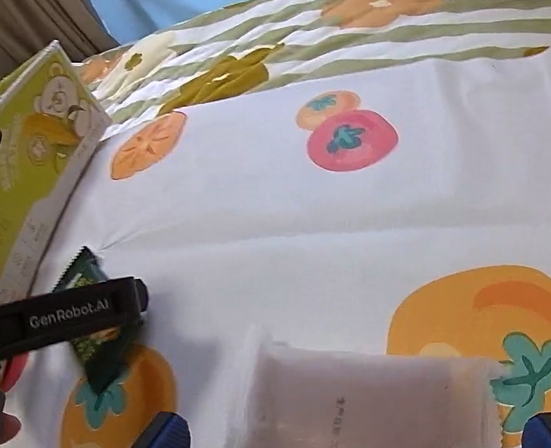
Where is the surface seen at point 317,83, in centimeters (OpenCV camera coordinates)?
(2.9, -11.6, 30.8)

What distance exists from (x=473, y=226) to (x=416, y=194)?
37 mm

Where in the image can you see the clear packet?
(359, 438)

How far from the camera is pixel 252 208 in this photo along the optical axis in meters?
0.237

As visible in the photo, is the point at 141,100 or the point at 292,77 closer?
the point at 292,77

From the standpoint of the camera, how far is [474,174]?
0.195 meters

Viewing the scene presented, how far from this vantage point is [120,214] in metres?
0.286

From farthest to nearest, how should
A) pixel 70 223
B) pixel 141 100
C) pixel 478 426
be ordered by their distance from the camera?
pixel 141 100
pixel 70 223
pixel 478 426

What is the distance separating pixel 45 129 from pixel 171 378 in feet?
0.855

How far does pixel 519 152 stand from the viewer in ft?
0.632

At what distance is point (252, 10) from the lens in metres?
1.013

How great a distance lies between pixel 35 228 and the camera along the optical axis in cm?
29.4

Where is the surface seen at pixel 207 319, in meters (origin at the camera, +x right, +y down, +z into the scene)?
(-0.036, 0.048, 0.198)

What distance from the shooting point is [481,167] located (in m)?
0.196

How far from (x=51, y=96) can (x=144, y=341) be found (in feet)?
0.843

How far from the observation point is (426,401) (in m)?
0.115

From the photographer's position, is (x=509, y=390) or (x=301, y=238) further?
(x=301, y=238)

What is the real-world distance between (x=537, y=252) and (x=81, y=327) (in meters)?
0.215
